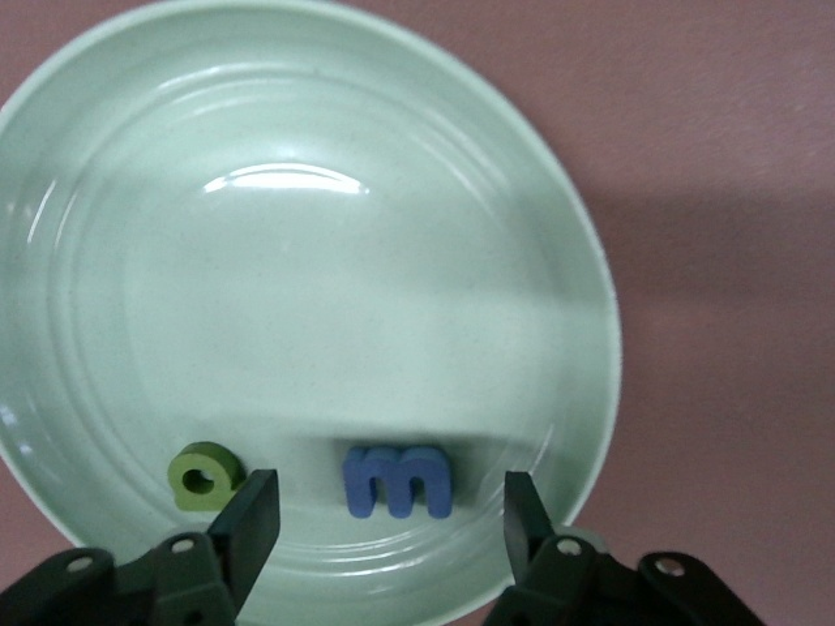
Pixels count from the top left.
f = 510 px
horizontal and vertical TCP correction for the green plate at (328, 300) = left: 2.0 cm, up: 6.8 cm
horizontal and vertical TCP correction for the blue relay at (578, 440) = not in this picture
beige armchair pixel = not in this picture
